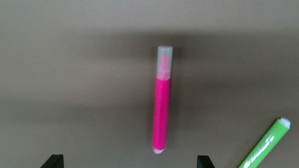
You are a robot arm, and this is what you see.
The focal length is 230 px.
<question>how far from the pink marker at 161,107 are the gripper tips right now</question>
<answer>around 0.104 meters</answer>
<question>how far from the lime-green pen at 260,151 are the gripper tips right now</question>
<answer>around 0.187 meters</answer>
